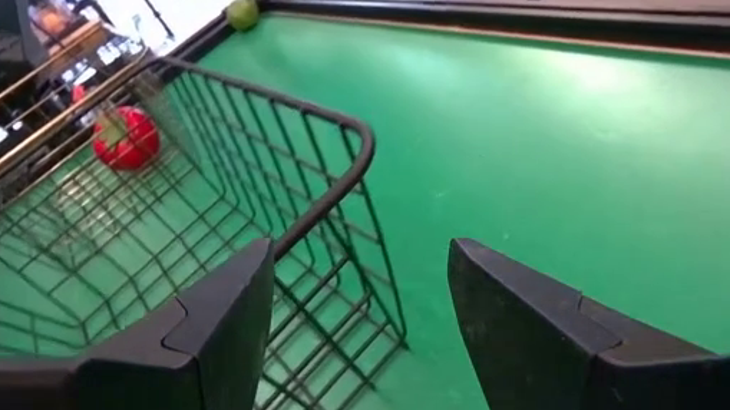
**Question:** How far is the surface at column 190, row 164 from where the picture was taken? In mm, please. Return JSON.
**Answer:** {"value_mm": 477}

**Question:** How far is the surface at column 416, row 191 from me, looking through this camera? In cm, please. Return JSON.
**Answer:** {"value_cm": 31.9}

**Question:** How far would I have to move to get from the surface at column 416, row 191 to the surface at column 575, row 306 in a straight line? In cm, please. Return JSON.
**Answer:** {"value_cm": 24.5}

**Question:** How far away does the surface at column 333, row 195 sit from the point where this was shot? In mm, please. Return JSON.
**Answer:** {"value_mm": 145}

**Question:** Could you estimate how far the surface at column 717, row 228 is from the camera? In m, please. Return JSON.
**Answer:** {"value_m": 0.224}

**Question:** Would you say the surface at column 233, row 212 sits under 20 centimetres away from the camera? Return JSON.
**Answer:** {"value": false}

